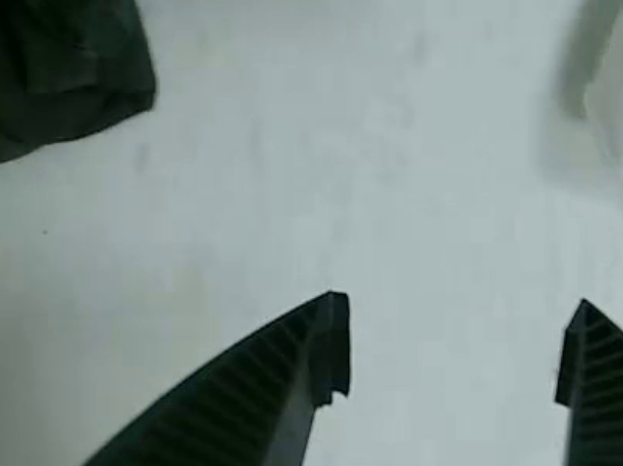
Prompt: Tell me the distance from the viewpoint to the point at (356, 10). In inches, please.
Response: 8.2 inches

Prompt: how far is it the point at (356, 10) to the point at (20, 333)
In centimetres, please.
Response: 15.2 centimetres

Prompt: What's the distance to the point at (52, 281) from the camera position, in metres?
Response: 0.239 metres

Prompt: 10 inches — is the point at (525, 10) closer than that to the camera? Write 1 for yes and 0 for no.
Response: 1

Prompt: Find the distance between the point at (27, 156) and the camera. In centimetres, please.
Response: 22.8 centimetres

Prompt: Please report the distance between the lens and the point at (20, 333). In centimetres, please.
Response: 24.5 centimetres

